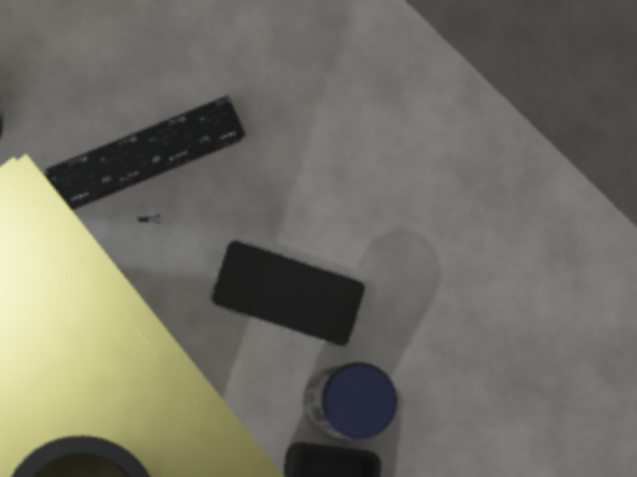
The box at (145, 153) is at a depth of 1.6m.
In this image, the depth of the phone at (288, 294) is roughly 1.6m.
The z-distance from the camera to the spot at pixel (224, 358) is 1.6m.
